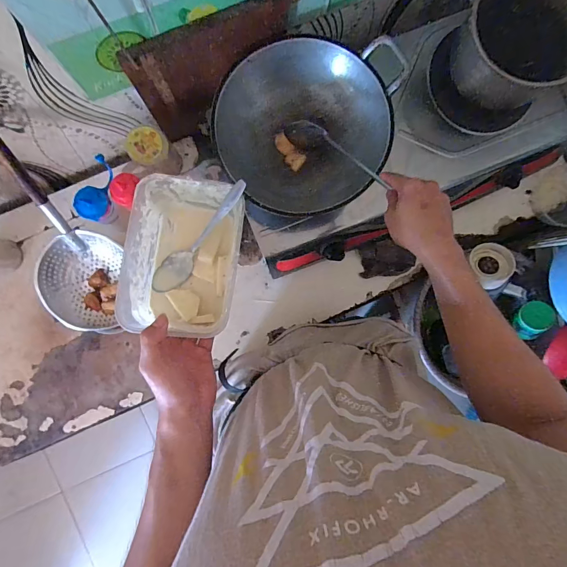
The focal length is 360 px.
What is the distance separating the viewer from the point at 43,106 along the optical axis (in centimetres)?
56.6

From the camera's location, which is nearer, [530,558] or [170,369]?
[530,558]

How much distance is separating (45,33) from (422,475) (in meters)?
0.620

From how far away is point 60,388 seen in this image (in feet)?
2.643

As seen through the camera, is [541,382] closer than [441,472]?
No

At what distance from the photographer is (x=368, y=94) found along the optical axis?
0.627m

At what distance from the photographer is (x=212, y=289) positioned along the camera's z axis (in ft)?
1.438

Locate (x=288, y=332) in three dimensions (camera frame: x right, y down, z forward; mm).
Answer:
(8, 78, 576)

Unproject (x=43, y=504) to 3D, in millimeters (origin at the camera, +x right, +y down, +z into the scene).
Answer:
(-939, 862, 1394)

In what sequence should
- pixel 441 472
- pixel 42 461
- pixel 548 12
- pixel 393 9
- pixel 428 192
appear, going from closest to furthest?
pixel 441 472, pixel 428 192, pixel 548 12, pixel 393 9, pixel 42 461

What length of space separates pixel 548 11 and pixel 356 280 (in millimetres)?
578

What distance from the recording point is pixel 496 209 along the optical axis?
838 millimetres

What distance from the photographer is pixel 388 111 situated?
616mm

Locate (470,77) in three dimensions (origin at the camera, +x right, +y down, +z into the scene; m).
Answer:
(0.358, -0.393, 0.682)

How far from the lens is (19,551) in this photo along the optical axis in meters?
1.412

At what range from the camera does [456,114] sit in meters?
0.719

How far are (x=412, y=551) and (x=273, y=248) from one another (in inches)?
23.58

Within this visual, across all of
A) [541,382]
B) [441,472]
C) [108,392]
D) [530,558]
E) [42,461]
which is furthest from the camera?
[42,461]

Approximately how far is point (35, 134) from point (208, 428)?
0.588 meters

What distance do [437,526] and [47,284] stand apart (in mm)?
759

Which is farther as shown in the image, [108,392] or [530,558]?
[108,392]

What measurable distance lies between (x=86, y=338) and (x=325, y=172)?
635 millimetres

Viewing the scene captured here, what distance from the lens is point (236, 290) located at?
831mm
